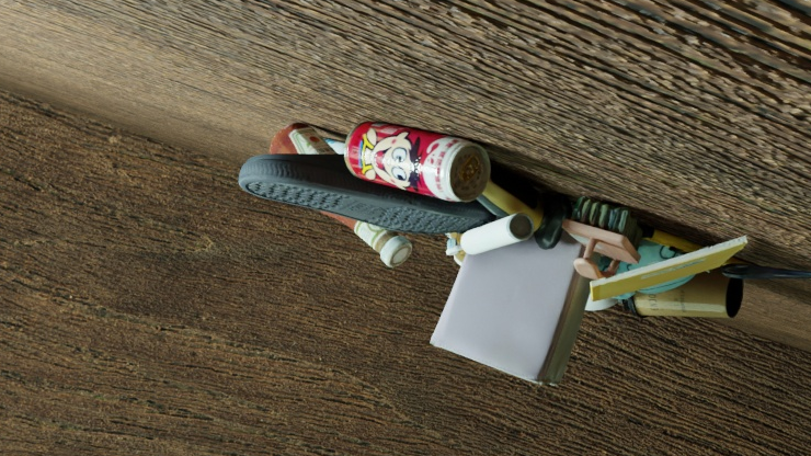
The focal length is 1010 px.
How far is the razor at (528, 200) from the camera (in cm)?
98.5
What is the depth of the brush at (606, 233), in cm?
100.6
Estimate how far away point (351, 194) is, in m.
0.940
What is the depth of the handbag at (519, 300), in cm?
111.2
